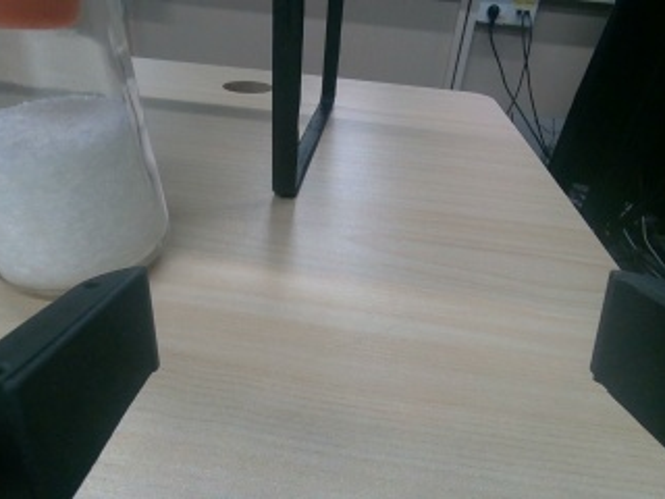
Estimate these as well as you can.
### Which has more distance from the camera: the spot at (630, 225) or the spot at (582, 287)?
the spot at (630, 225)

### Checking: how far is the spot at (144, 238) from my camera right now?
around 164mm

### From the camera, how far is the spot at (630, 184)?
around 1196mm

